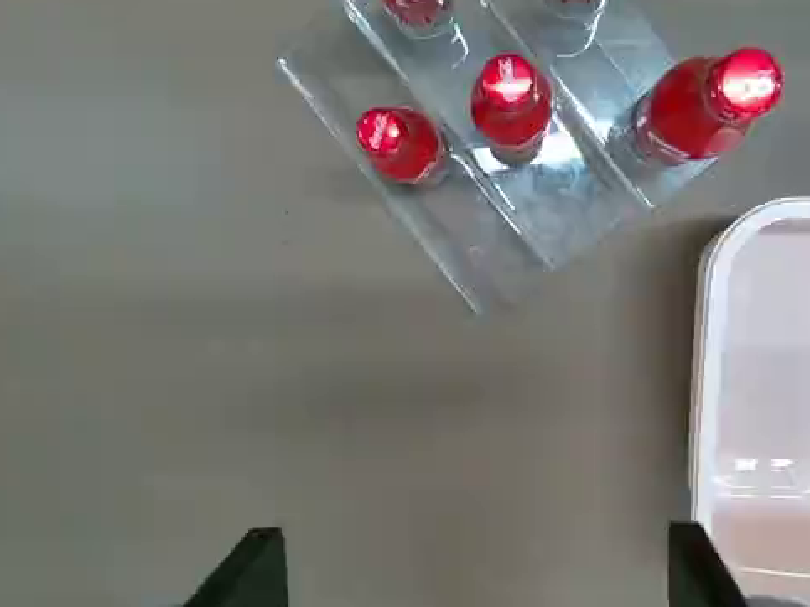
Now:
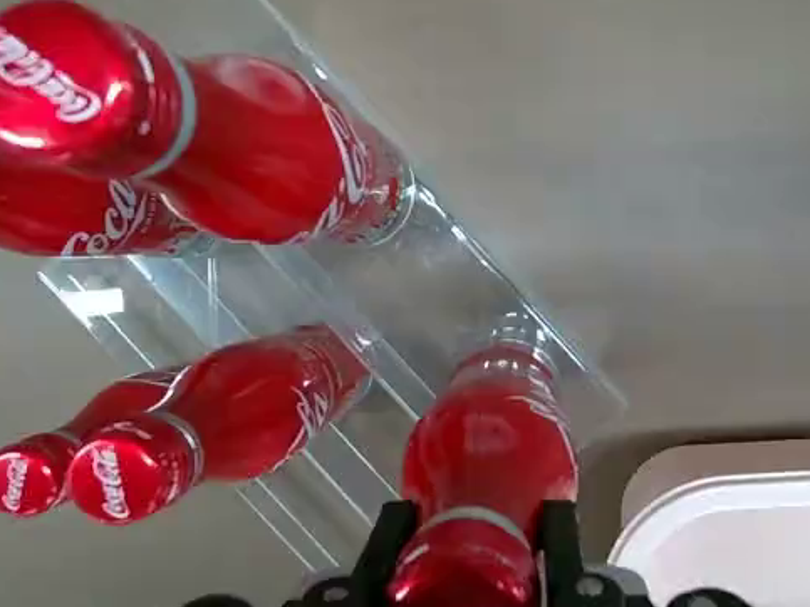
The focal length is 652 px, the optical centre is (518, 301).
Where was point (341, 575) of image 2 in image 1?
on the gripper
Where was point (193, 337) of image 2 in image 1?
hidden
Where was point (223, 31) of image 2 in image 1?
out of view
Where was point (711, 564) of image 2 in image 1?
[758, 317]
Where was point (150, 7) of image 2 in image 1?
out of view
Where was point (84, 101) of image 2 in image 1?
out of view
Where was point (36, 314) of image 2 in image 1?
[264, 98]
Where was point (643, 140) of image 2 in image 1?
out of view
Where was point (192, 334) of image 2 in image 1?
hidden
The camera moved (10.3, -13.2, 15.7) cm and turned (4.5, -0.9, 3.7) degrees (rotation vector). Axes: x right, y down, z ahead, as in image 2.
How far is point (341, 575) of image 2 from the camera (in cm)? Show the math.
In image 1: it moves with the camera, so can't triangulate
Depth by eye ≈ 11.2 cm
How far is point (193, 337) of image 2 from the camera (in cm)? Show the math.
In image 1: hidden, so can't triangulate
Depth by eye ≈ 44.4 cm
